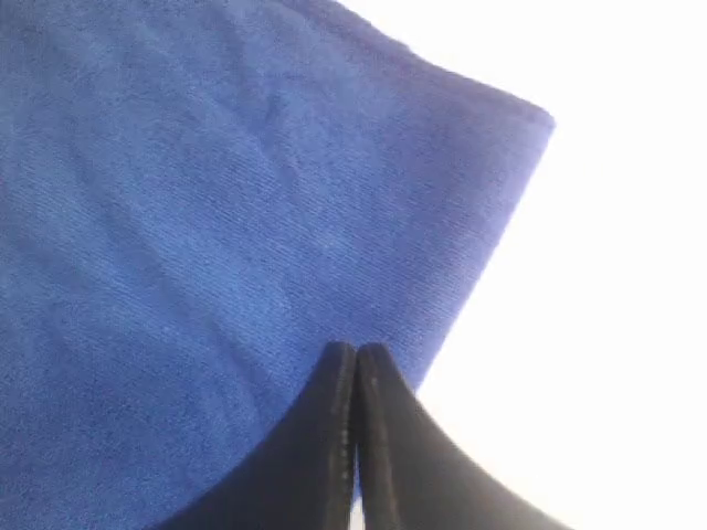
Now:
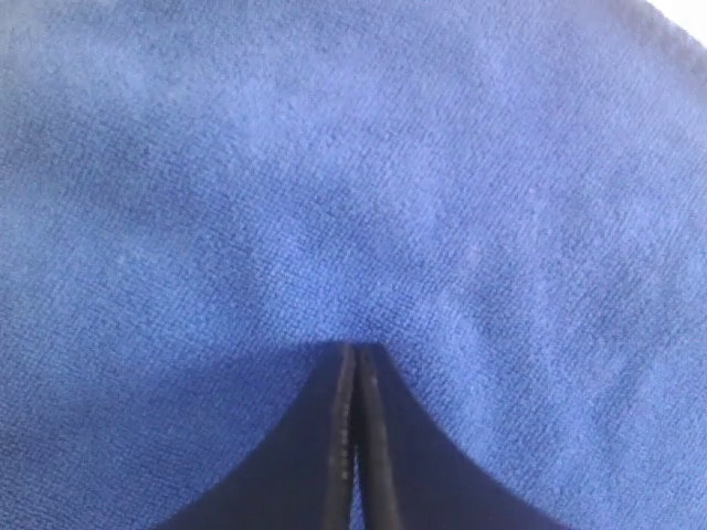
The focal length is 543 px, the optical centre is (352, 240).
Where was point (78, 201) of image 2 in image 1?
out of view
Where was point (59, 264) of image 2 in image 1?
out of view
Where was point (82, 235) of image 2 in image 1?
out of view
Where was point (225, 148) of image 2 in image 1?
out of view
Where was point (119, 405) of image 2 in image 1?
out of view
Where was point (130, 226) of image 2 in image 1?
out of view
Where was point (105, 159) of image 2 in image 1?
out of view
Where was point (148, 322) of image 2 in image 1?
out of view
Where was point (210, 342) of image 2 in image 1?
out of view
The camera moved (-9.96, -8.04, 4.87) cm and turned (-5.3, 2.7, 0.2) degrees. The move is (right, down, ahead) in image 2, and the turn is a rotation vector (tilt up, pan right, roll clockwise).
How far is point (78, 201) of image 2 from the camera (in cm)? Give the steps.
Match in image 1: out of view, so can't triangulate
Depth by eye ≈ 10.6 cm
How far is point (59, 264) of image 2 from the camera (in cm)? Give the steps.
Match in image 1: out of view, so can't triangulate
Depth by eye ≈ 10.4 cm
